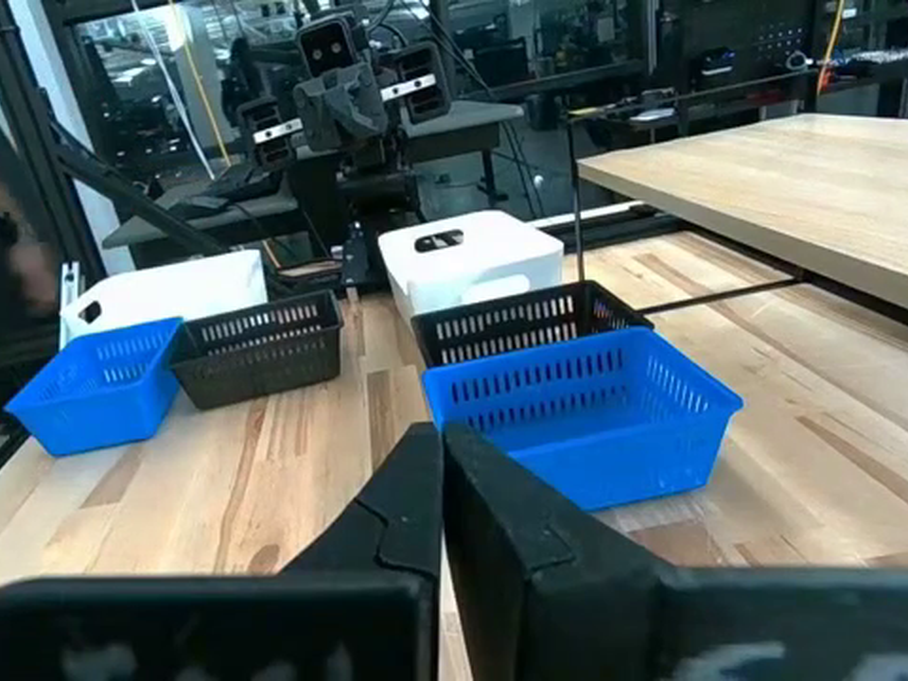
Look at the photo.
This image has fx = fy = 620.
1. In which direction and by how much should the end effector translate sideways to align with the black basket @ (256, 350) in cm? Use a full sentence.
To line the gripper up with the black basket @ (256, 350), it needs to move 12.0 cm left.
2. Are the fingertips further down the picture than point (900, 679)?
No.
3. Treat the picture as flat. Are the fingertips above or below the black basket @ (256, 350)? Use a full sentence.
The fingertips appear below the black basket @ (256, 350) in the picture.
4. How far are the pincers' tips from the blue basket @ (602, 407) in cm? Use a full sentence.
The straight-line distance between the gripper tips and the blue basket @ (602, 407) is 34.3 cm.
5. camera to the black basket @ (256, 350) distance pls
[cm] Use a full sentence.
From the lens, the black basket @ (256, 350) is about 52.6 cm away.
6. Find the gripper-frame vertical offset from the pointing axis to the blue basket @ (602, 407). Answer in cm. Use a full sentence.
The up/down move of the end effector in its own frame that lines it up with the blue basket @ (602, 407) is 13.4 cm down.
